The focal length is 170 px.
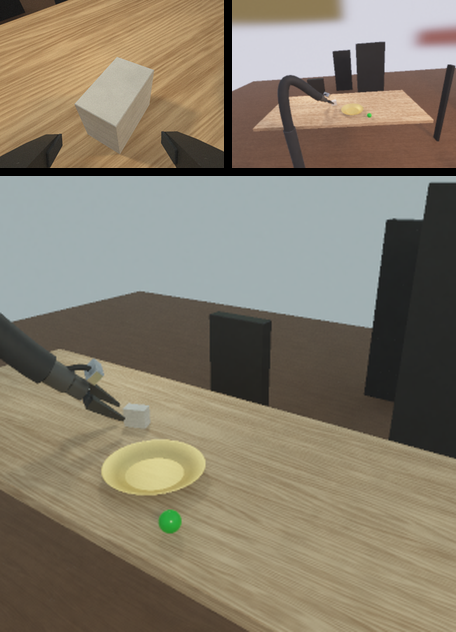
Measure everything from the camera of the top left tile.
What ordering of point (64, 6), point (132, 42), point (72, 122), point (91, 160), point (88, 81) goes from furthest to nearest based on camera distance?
1. point (64, 6)
2. point (132, 42)
3. point (88, 81)
4. point (72, 122)
5. point (91, 160)

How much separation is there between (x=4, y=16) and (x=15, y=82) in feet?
8.462

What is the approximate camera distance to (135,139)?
0.476 feet

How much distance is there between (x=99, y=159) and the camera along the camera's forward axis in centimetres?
13.7

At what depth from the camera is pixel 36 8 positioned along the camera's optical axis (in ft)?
7.959

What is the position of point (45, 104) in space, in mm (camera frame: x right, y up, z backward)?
(-69, -21, -177)

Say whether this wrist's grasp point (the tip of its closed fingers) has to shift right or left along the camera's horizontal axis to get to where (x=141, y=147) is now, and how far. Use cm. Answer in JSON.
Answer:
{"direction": "right", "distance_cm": 2.4}

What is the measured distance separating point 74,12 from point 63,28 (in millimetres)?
52

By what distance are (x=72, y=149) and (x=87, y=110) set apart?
2.09 inches

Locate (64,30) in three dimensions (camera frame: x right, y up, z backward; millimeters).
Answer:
(-73, 84, -268)

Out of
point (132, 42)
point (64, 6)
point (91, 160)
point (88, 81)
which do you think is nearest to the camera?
point (91, 160)

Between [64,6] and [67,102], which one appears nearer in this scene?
[67,102]

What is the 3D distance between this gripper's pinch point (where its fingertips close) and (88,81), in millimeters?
96

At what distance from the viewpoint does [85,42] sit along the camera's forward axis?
24.3 centimetres

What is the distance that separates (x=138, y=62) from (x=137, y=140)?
0.096 metres

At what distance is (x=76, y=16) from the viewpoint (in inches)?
11.60

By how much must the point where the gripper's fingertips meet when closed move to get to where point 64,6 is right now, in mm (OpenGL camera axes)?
(-88, 180, -216)

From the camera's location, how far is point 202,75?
0.606 feet

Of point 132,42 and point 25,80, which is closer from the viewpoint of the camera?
point 25,80

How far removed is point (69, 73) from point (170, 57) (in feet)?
0.400

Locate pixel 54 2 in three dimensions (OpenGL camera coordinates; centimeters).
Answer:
(-83.9, 118.6, -250.6)

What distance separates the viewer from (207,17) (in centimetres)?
25.8

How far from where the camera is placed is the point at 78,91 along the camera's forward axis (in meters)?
0.185

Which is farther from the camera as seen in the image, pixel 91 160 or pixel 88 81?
pixel 88 81

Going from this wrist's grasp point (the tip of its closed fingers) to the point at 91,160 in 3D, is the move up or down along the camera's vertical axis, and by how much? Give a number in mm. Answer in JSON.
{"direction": "down", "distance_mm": 27}

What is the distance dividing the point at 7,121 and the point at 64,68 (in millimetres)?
83

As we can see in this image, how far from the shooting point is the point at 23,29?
28.0 cm
